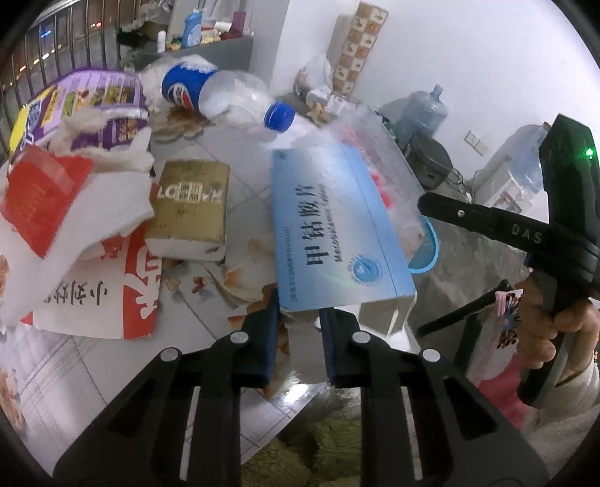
**Question:** Order the spot at (x=471, y=127) and the spot at (x=357, y=299) by distance to the camera: which is closest?
**Answer:** Looks like the spot at (x=357, y=299).

**Question:** What is the depth value of the spot at (x=414, y=333)? Measure in inches.
**Answer:** 26.1 inches, roughly.

**Question:** In this image, which is closer: the spot at (x=442, y=295) or the spot at (x=298, y=216)?
**Answer:** It's the spot at (x=298, y=216).

**Question:** Find the depth of the spot at (x=356, y=71). Measure in inches.
**Answer:** 47.3 inches from the camera.

**Question:** How far does the spot at (x=314, y=42) lie from the point of view of this shot? Measure in inches.
**Answer:** Roughly 42.3 inches from the viewpoint.

**Question:** Measure the straight-line distance from the spot at (x=356, y=71) to the spot at (x=471, y=127). Measure in inches.
**Answer:** Looks like 33.4 inches.

**Question:** I'd like to know the distance between the spot at (x=357, y=299) and the spot at (x=414, y=333). Measure in inches.
**Answer:** Just about 28.6 inches.

